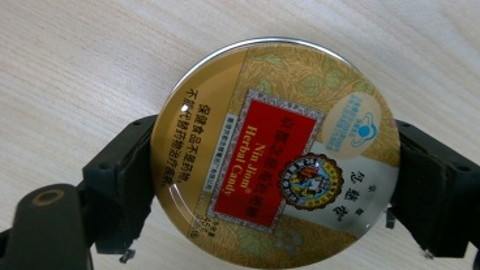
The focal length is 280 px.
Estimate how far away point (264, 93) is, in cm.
6.6
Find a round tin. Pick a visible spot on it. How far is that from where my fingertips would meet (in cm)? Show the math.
Where the fingertips would meet: pixel (263, 129), depth ≈ 11.2 cm
Round tin: pixel (274, 140), depth ≈ 6.8 cm
Forward = object depth - fingertip depth = 6.8 - 11.2 = -4.4 cm
Right of the fingertips ≈ -0.1 cm
Down from the fingertips ≈ 0.0 cm
Total distance = sqrt(forward^2 + right^2 + down^2) = sqrt((-4.4)^2 + (-0.1)^2 + 0.0^2) = 4.4 cm
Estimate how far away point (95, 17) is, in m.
0.10
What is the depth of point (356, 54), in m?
0.11
